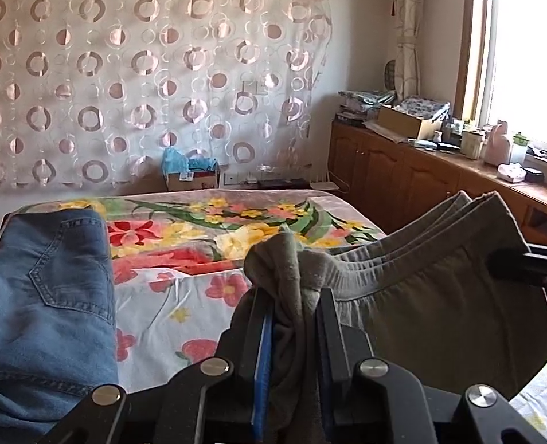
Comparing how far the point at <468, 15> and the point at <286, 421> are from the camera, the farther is the point at <468, 15>.
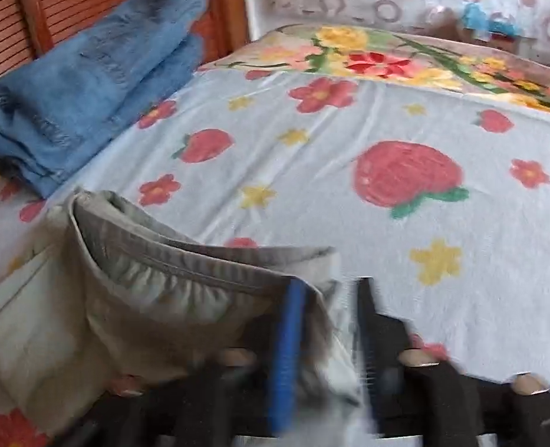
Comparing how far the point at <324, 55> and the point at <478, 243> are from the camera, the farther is the point at <324, 55>.
